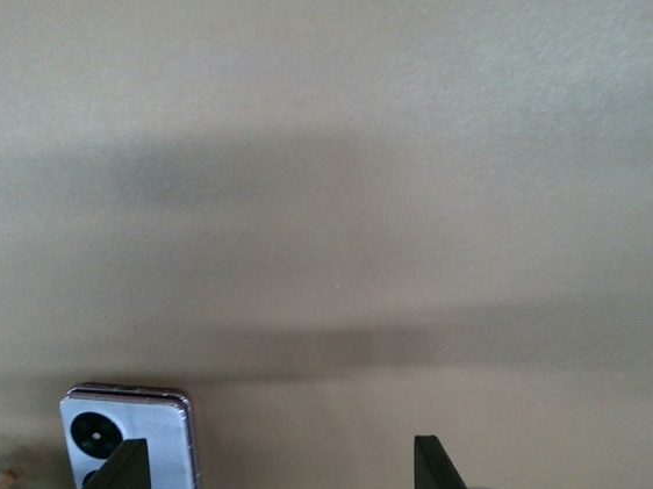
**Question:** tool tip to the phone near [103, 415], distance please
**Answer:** 13.5 centimeters

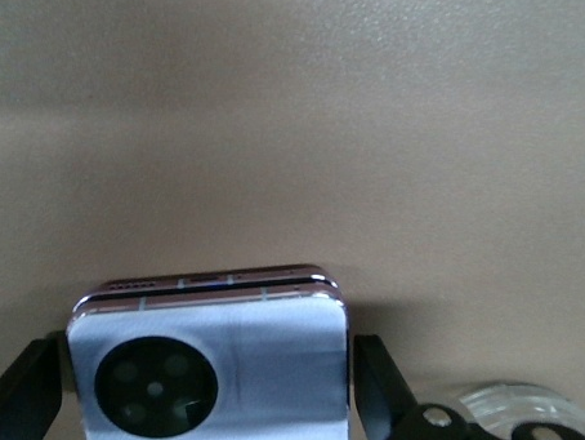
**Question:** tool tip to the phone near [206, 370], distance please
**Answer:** 2.9 centimeters

